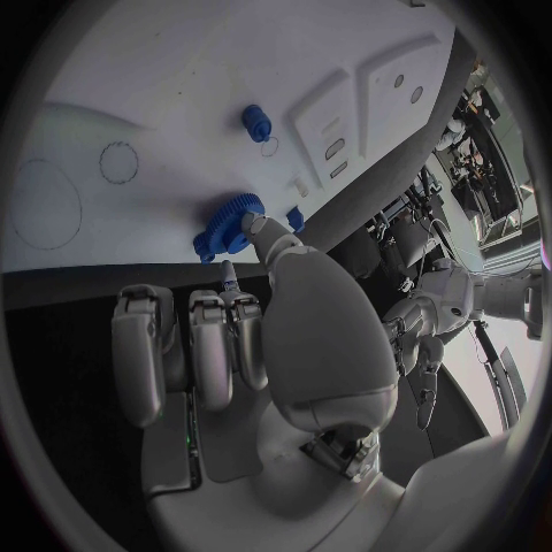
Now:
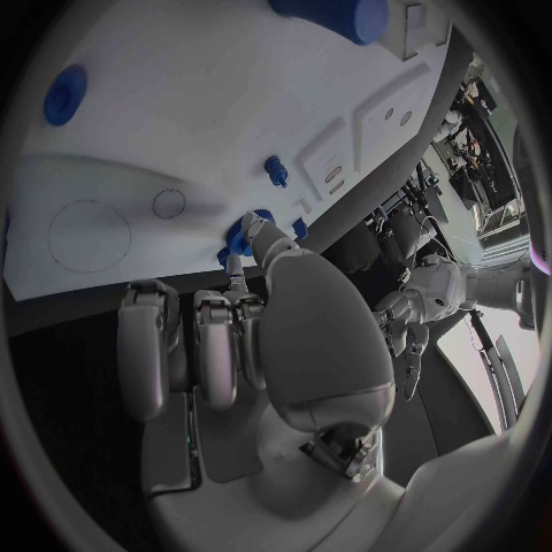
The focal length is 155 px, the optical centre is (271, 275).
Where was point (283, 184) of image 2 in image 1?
[265, 138]
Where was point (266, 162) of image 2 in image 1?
[244, 112]
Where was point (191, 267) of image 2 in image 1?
[161, 255]
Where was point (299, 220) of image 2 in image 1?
[295, 209]
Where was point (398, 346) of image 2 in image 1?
[408, 363]
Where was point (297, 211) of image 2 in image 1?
[291, 195]
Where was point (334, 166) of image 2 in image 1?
[335, 136]
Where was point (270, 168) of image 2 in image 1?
[249, 118]
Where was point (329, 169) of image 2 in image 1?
[329, 140]
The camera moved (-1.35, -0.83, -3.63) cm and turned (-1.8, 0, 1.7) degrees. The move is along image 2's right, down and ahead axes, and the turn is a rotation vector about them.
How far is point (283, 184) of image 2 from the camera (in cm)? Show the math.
Match in image 1: (265, 138)
Lens distortion: too large to triangulate
Estimated depth ≈ 10.6 cm
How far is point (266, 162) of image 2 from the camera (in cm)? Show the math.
Match in image 1: (244, 112)
Lens distortion: too large to triangulate
Estimated depth ≈ 10.4 cm
